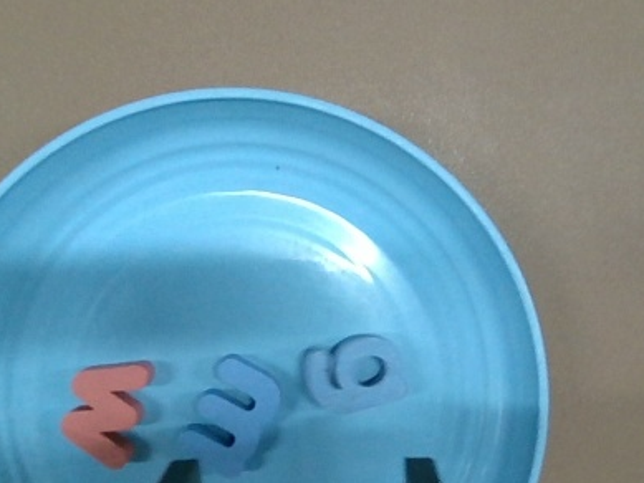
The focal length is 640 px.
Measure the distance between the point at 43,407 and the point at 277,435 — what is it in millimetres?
77

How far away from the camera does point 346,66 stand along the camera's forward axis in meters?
0.223

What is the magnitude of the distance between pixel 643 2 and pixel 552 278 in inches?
4.14

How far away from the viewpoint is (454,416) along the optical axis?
0.703ft

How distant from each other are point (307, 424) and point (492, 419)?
0.062 metres

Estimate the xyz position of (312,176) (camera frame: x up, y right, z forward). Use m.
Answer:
(0.021, -0.003, 0.212)

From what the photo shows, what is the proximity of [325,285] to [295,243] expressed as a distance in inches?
0.68

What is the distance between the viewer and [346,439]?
8.51 inches

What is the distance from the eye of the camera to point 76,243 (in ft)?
0.688

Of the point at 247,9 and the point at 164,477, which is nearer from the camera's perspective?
the point at 164,477

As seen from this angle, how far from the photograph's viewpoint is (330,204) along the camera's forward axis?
21.4 cm

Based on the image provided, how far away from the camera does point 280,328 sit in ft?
0.711

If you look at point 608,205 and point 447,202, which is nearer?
point 447,202

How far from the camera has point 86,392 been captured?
0.686 feet

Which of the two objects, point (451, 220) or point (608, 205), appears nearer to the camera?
point (451, 220)

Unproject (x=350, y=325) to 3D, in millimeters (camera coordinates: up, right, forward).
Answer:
(-28, 10, 217)

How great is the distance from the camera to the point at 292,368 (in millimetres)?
217

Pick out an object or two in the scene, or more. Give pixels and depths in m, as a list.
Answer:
- red letter [106,414]: 0.209 m
